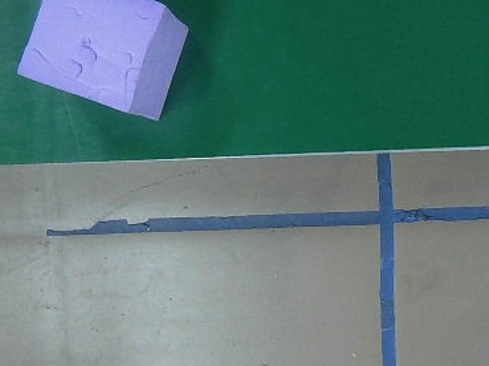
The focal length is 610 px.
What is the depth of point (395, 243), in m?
0.456
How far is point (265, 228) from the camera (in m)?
0.456
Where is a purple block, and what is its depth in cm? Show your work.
Location: (104, 44)
Opposite edges: (36, 20), (175, 68)
Apparent size = √((175 − 36)² + (68 − 20)²) = 147 px
Real size ≈ 7.8 cm
Depth = focal length × real size / apparent size = 610 × 7.8 / 147 = 32.4 cm
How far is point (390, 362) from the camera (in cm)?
46.6
